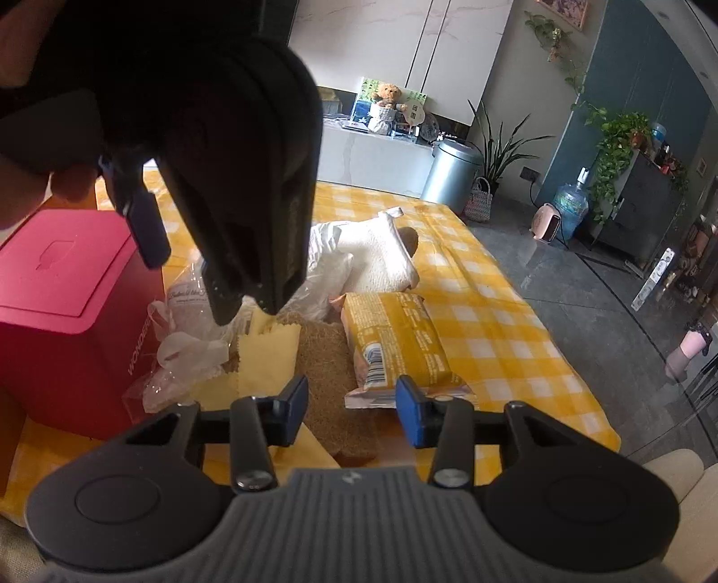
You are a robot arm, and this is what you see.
Tell me how far into the scene the spot at (x=434, y=127) sits, measured from the camera. Answer in a sentence.
It's about 5.6 feet away.

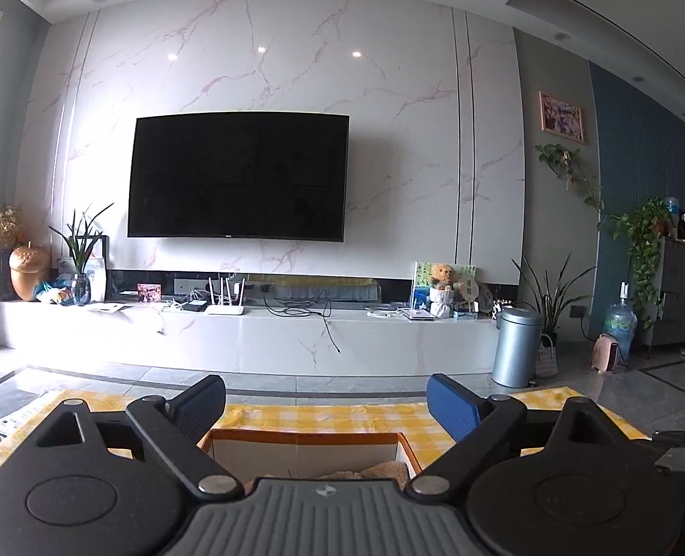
Tell me how far into the scene the spot at (x=316, y=246) sits, measured from the camera. Answer in a sentence.
It's about 6.4 feet away.

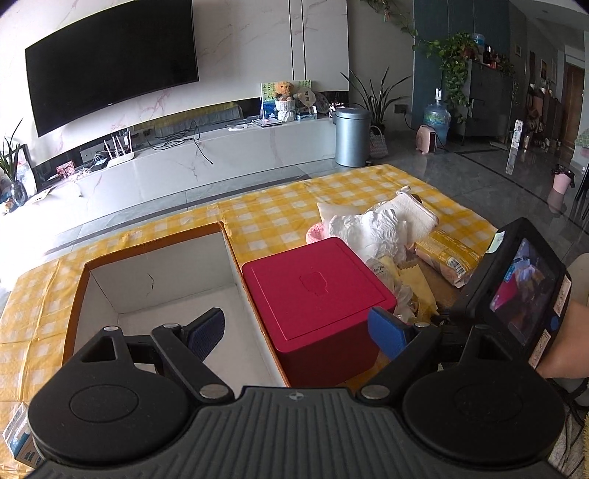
Tell me how far into the scene the spot at (x=404, y=240) sits, measured from the camera. Answer in a sentence.
It's about 1.3 feet away.

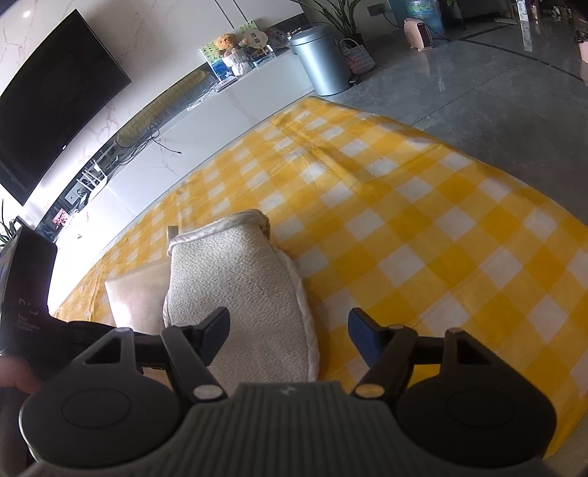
Tell me how far into the scene the spot at (x=112, y=272) sits, measured from the camera. Answer in a sentence.
It's about 1.4 feet away.

